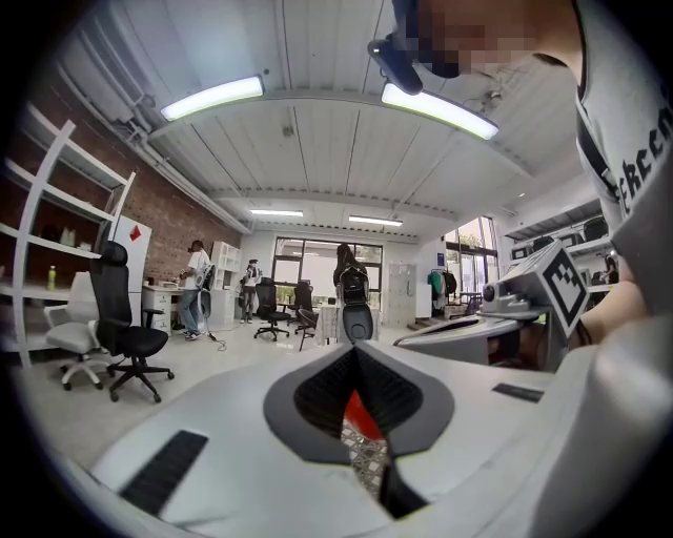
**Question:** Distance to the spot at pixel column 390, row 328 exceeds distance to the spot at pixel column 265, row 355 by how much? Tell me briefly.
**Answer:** Roughly 6.4ft farther from the camera.

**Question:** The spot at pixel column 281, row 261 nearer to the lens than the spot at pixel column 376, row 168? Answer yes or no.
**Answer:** No.

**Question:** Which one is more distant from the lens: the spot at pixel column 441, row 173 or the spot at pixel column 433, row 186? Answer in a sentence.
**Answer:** The spot at pixel column 433, row 186 is more distant.

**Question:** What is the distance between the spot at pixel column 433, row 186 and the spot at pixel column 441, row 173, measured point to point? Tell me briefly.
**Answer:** Approximately 1.1ft.

